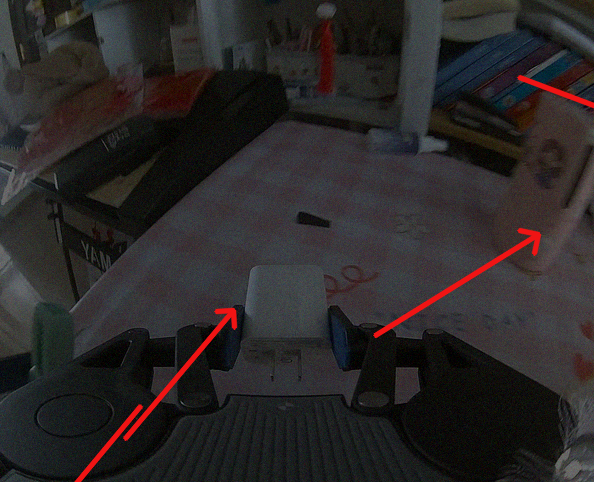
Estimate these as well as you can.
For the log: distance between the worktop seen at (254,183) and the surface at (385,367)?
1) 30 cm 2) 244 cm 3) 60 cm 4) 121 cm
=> 1
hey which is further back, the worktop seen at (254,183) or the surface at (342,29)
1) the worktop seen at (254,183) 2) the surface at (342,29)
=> 2
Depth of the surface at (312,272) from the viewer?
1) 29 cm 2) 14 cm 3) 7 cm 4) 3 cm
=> 2
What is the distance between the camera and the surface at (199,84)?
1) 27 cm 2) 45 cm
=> 2
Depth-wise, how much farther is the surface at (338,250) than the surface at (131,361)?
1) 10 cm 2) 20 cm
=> 2
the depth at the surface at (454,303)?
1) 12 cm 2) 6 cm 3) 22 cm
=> 3
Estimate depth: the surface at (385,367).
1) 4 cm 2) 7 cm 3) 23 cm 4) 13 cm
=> 2
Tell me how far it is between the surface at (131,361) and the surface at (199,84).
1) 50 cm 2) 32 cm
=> 1
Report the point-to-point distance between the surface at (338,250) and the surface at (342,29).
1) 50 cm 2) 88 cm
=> 1
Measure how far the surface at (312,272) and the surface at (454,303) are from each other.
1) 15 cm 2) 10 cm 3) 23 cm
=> 1
